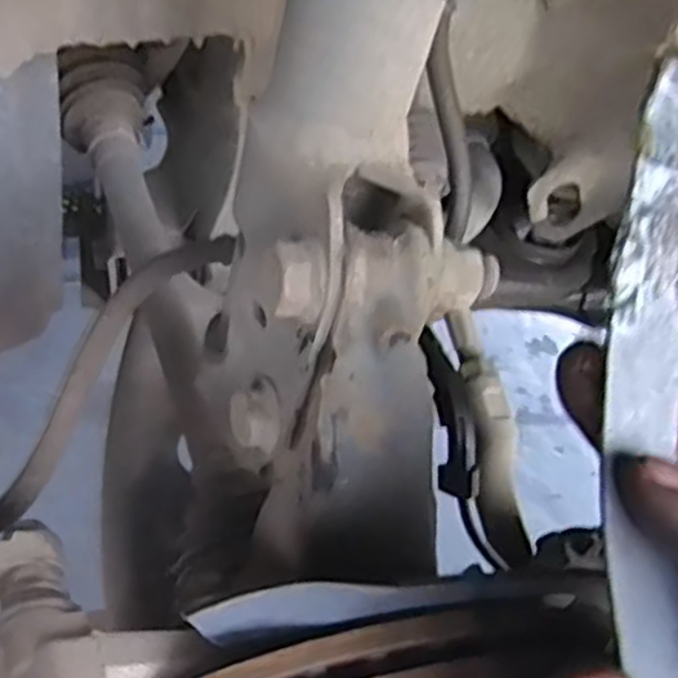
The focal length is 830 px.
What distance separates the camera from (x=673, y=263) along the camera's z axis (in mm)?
182

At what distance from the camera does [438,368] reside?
0.296m

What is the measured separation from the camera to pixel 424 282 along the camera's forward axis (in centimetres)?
26.2

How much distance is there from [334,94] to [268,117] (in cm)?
2.6

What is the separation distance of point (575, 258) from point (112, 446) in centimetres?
34.4

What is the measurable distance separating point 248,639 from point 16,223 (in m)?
0.290

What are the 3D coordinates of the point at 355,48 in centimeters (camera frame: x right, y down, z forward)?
(0.2, -7.9, 25.9)

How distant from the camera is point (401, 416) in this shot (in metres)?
0.265

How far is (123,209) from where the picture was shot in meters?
0.471

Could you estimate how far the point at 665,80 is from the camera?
6.89 inches

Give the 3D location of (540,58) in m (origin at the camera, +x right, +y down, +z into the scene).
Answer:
(0.092, -0.130, 0.459)

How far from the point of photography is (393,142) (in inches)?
11.21

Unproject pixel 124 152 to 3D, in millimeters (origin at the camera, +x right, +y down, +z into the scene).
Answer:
(-125, -103, 487)

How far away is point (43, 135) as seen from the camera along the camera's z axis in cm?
40.0

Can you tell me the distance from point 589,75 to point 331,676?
1.176ft

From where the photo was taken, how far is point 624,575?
175 millimetres

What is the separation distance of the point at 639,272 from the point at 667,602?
66 millimetres
